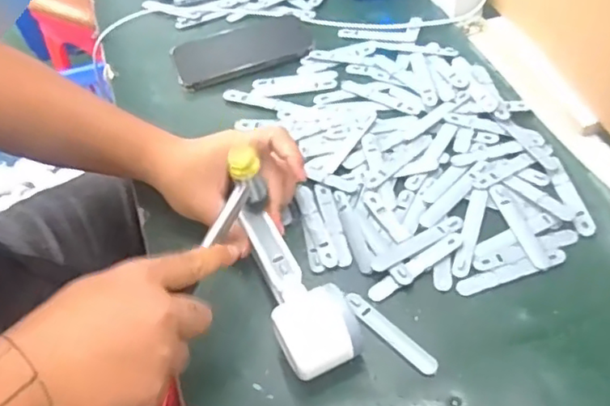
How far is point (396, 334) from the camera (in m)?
0.473
